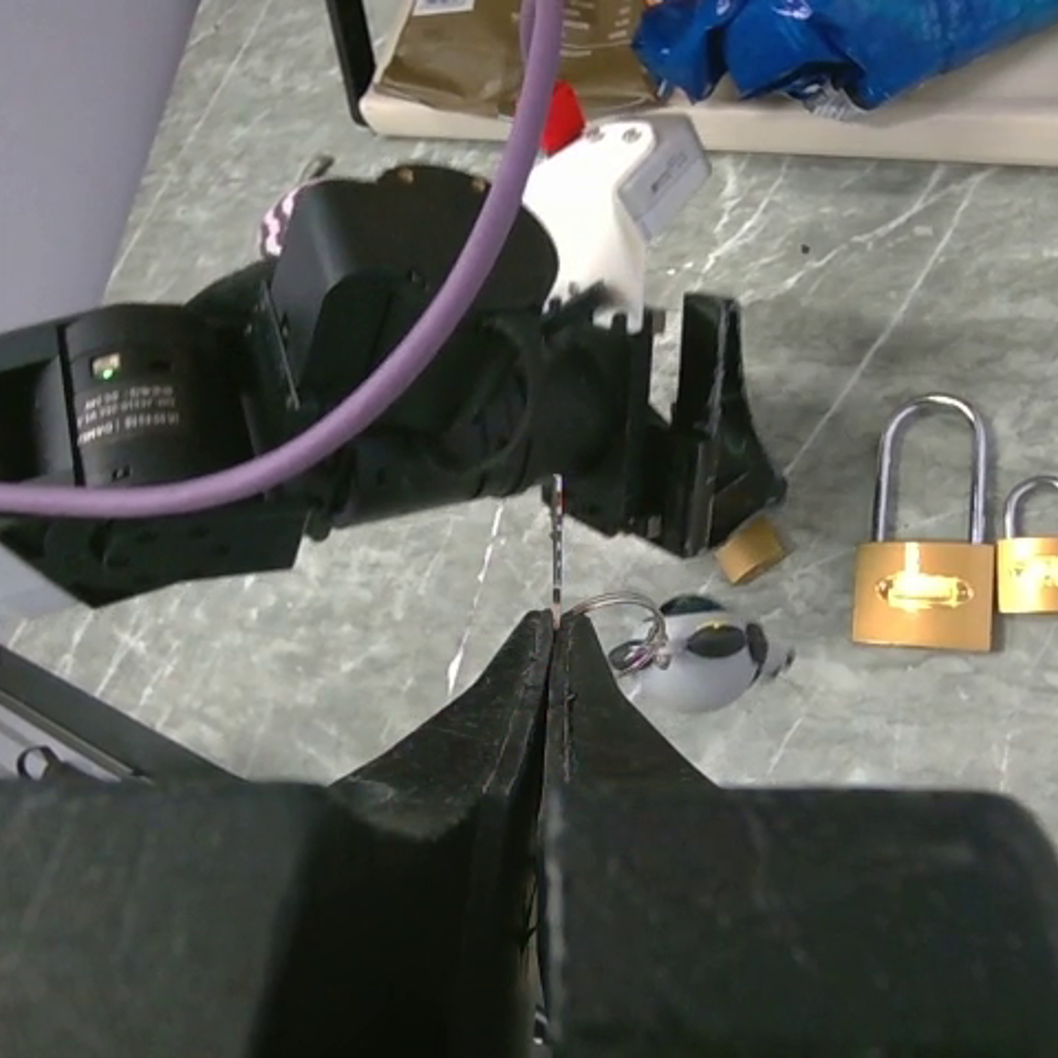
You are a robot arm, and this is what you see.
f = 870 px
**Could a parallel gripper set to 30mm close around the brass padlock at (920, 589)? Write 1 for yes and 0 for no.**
0

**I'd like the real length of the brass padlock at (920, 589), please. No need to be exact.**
115mm

